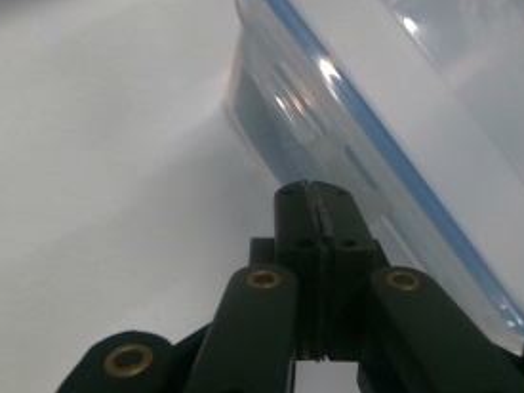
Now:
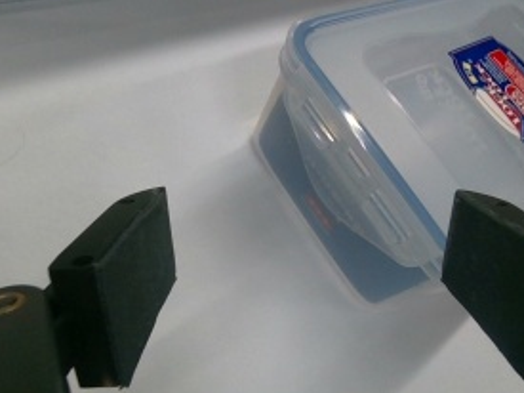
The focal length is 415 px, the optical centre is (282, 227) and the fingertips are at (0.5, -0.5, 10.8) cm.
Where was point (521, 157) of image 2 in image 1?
out of view
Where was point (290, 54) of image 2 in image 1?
out of view
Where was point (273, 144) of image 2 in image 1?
[248, 112]
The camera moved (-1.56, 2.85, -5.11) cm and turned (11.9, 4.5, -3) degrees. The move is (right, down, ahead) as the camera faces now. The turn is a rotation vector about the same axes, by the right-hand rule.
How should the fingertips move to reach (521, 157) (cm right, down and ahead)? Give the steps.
Match in image 1: out of view, so can't triangulate
Depth by eye ≈ 16.7 cm
Right of the camera = (x − centre x) × depth / focal length = (521 − 282) × 16.7 / 415 = 9.6 cm
Down from the camera = (y − centre y) × depth / focal length = (157 − 227) × 16.7 / 415 = -2.8 cm
Offset = (right, down, depth) − fingertips = (9.6, -2.8, 16.7) − (0.5, -0.5, 10.8) = (9.1, -2.3, 5.9) cm
If I closed now, would that point be between the fingertips? no
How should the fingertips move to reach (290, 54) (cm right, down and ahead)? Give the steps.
Match in image 1: out of view, so can't triangulate
Depth by eye ≈ 14.7 cm
Right of the camera = (x − centre x) × depth / focal length = (290 − 282) × 14.7 / 415 = 0.3 cm
Down from the camera = (y − centre y) × depth / focal length = (54 − 227) × 14.7 / 415 = -6.1 cm
Offset = (right, down, depth) − fingertips = (0.3, -6.1, 14.7) − (0.5, -0.5, 10.8) = (-0.2, -5.6, 3.9) cm
If I closed now, would that point be between the fingertips? no
